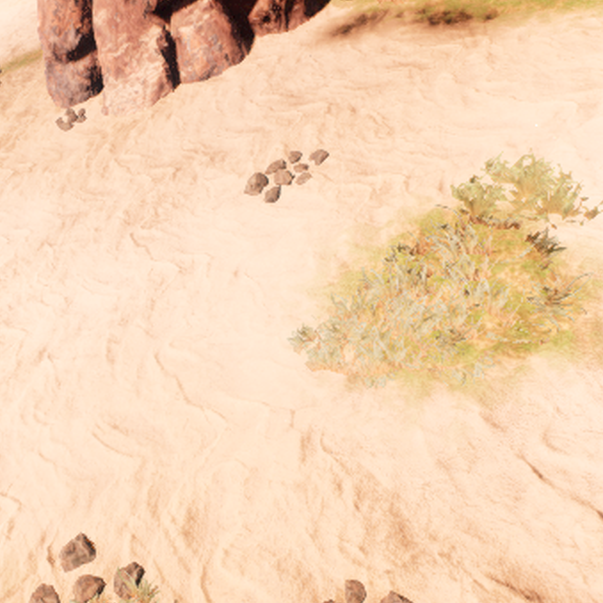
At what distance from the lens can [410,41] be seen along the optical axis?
555 cm

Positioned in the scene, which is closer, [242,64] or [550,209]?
[550,209]

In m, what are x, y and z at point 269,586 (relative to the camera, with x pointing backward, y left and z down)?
(-2.24, 0.14, 1.15)

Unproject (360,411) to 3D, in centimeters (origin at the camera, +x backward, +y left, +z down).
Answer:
(-276, -26, 53)

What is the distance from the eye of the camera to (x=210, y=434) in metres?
2.82

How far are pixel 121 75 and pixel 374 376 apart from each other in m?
5.02

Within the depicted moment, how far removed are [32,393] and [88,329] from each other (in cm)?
55

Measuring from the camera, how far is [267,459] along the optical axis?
264 cm

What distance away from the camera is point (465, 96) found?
4616 mm

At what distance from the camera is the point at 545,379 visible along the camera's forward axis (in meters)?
2.70

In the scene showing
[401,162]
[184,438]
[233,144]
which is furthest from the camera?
[233,144]

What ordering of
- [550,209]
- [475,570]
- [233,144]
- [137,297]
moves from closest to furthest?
[475,570] < [550,209] < [137,297] < [233,144]

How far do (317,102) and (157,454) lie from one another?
3470mm

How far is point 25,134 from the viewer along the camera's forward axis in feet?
21.0

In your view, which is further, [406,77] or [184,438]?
[406,77]

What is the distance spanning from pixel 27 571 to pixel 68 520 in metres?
0.29

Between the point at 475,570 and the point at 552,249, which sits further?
the point at 552,249

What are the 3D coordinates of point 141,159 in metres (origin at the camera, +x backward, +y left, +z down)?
(-5.22, 1.52, -1.32)

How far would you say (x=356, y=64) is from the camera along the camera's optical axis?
17.9 feet

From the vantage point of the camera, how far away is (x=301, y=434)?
2.73 metres

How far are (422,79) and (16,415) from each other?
405cm

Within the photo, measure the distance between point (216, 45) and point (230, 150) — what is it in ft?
6.17

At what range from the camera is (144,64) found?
6.18 metres
